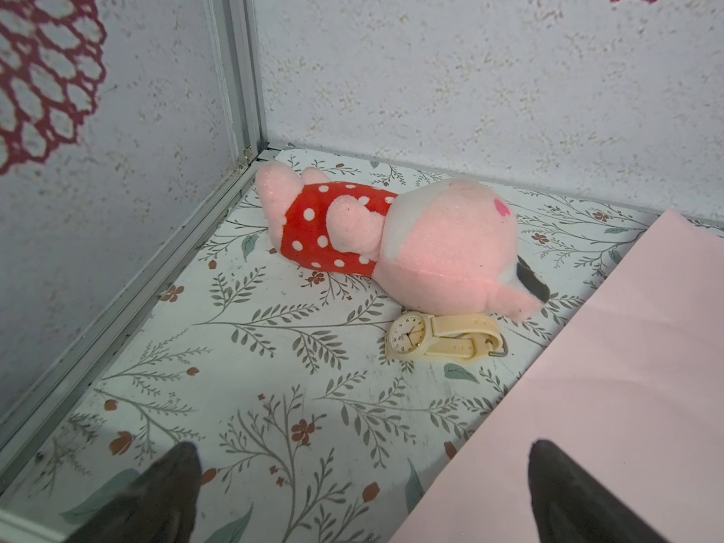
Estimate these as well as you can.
- Please tell me how long the cream wristwatch is. Reply in plain English.
- The maximum extent of the cream wristwatch is roughly 7.7 centimeters.
- Distance from the pink plush toy seen at (x=400, y=247) to the cream wristwatch seen at (x=437, y=337)? Reply in plain English.
- The straight-line distance between the cream wristwatch and the pink plush toy is 6.1 centimeters.
